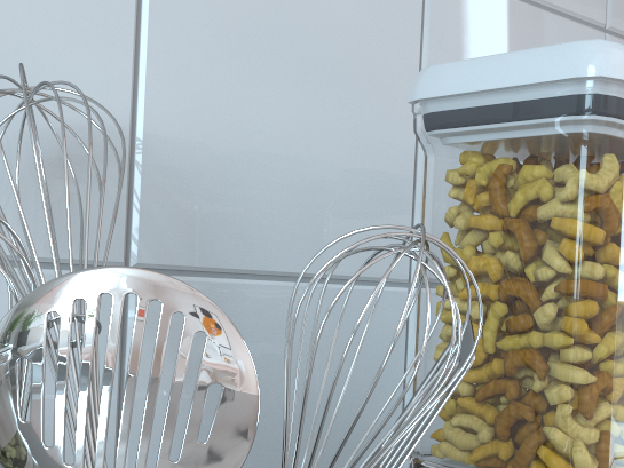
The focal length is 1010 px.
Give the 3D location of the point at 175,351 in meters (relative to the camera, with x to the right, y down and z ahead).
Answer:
(-0.06, 0.06, 0.48)

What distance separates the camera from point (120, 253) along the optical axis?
1.51 ft

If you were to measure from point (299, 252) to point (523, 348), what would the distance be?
194 mm

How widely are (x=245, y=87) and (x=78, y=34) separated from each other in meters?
0.09

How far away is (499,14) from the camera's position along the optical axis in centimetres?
64

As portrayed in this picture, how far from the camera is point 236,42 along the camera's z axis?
0.50 m

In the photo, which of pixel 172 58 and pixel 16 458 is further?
pixel 172 58

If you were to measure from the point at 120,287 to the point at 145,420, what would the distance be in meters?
0.03

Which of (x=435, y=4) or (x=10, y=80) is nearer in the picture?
(x=10, y=80)

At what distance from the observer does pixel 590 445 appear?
341 millimetres

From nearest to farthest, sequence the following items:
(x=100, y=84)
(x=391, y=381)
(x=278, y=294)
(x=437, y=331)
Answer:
1. (x=437, y=331)
2. (x=100, y=84)
3. (x=278, y=294)
4. (x=391, y=381)

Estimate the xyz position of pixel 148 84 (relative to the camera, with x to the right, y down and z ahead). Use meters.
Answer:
(-0.07, -0.07, 0.47)

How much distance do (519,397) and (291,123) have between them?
0.22 metres

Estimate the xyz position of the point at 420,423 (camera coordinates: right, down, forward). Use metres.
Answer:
(0.03, 0.05, 0.26)

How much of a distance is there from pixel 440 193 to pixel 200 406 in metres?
0.20

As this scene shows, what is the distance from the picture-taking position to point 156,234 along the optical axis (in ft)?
1.55

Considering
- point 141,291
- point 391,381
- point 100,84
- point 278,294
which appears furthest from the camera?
point 391,381

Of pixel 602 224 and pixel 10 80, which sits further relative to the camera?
pixel 10 80

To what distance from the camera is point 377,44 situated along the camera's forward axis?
0.57m

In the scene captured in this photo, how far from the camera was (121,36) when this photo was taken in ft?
1.52

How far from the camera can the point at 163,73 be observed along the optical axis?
1.56ft

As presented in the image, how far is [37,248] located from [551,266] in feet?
0.71

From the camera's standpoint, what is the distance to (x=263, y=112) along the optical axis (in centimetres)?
51
